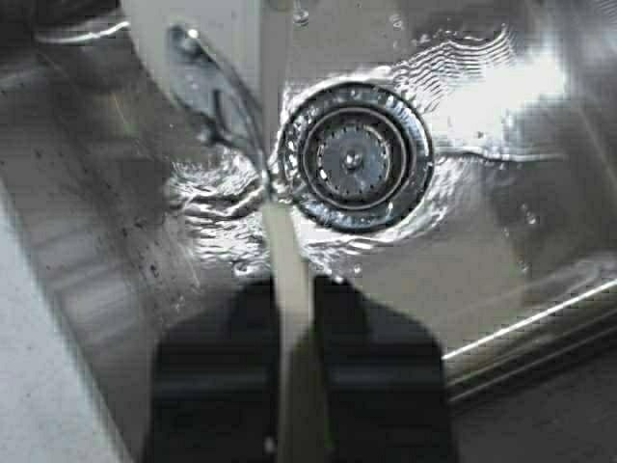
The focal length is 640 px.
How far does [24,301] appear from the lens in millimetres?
278

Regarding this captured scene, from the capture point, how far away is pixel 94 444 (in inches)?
10.81

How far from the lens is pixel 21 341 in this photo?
0.275 meters

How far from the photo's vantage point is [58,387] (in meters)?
0.274
